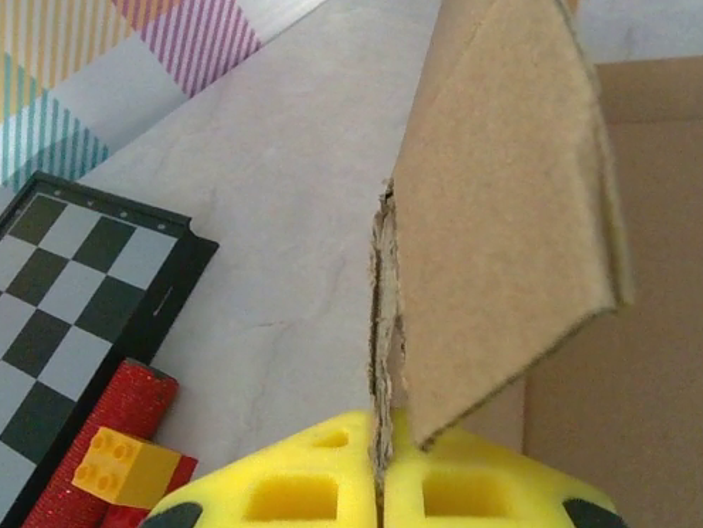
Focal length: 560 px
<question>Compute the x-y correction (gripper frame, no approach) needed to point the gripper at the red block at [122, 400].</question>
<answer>Left 155 mm and down 169 mm.</answer>
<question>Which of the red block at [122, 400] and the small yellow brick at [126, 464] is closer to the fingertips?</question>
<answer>The small yellow brick.</answer>
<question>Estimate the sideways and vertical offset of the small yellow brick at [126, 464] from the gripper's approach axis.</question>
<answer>Left 133 mm and down 168 mm.</answer>
